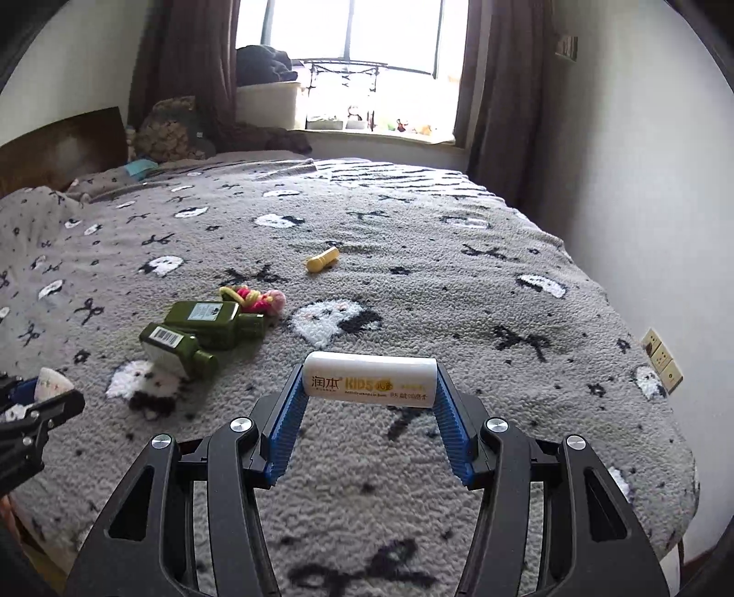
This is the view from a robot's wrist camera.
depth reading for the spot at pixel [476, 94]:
120.5 centimeters
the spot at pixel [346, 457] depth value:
18.0 centimeters
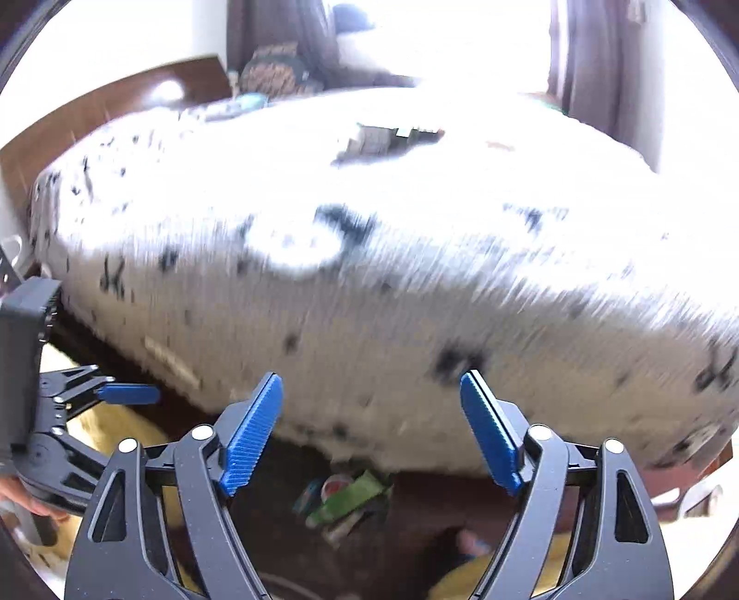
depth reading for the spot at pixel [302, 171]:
28.1 centimeters
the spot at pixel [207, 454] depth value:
6.3 centimeters
